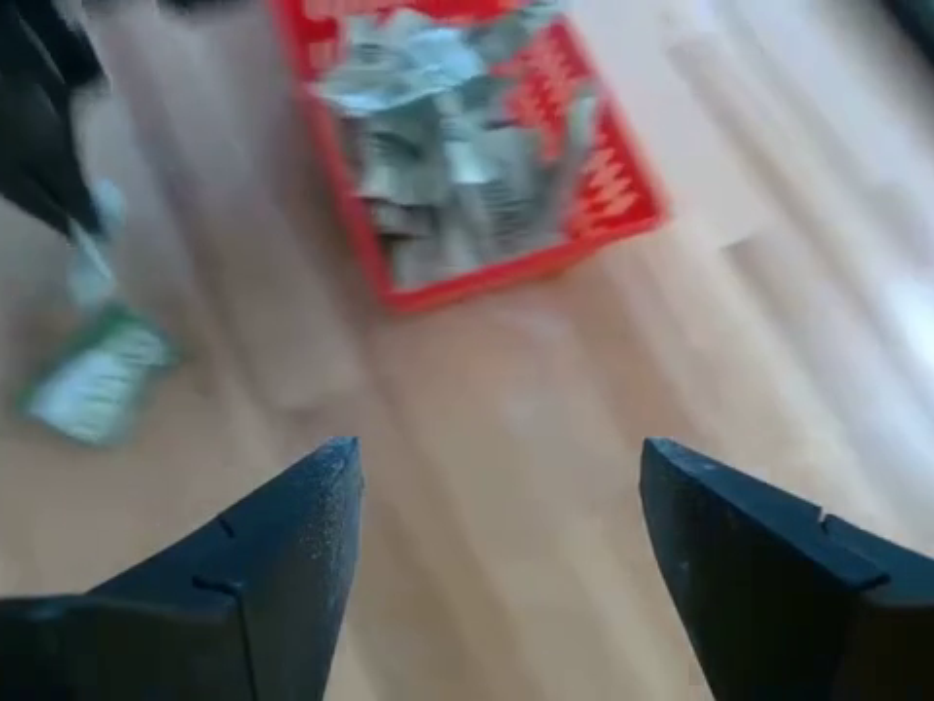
Along the gripper's own axes, the basket at (469, 135) is offset from the fingertips by 0.3 cm left, 4.9 cm up and 16.2 cm forward.
